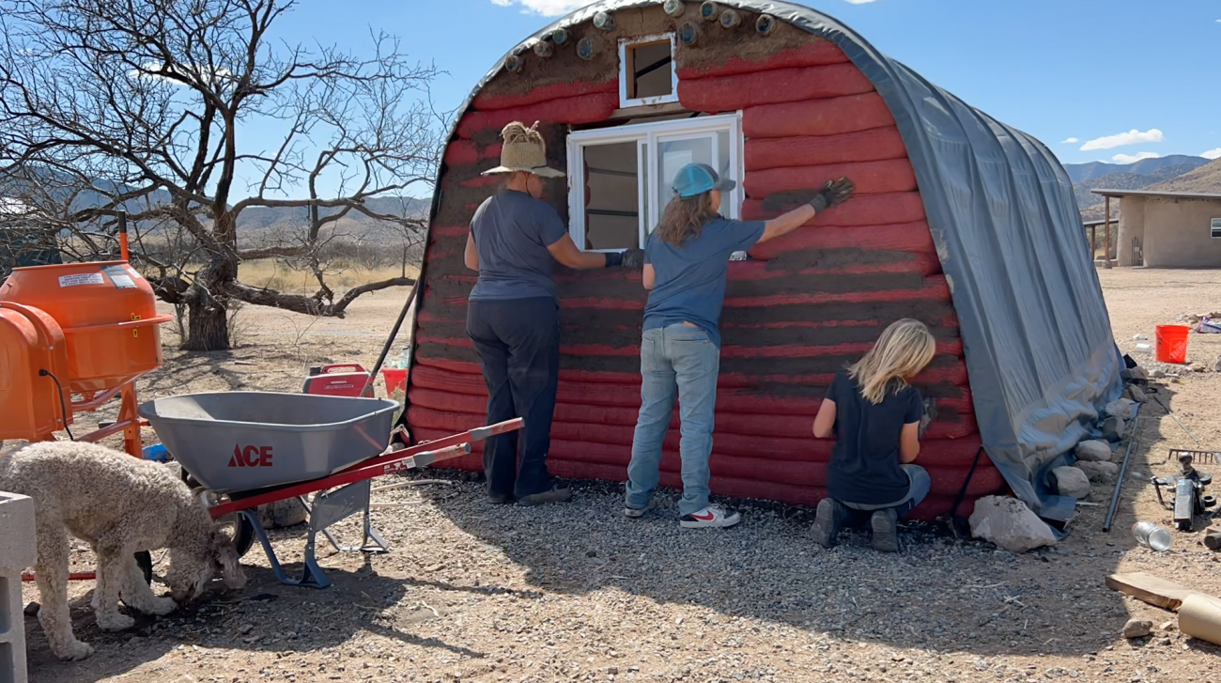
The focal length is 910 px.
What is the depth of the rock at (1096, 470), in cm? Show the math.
Endpoints: (1073, 465), (1118, 466)
Actual size ≈ 29.4 cm
Size in pixels = √((1118 - 1073)² + (466 - 465)²) = 45 px
Depth = focal length · actual size / size in pixels = 910 · 29.4 / 45 = 594.5 cm
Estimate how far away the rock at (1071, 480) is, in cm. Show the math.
Endpoints: (1048, 482), (1089, 482)
Actual size ≈ 24.7 cm
Size in pixels = 1089 - 1048 = 41 px
Depth = focal length · actual size / size in pixels = 910 · 24.7 / 41 = 548.2 cm
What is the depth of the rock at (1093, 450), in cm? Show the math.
Endpoints: (1074, 450), (1111, 450)
Actual size ≈ 25.4 cm
Size in pixels = 1111 - 1074 = 37 px
Depth = focal length · actual size / size in pixels = 910 · 25.4 / 37 = 624.7 cm
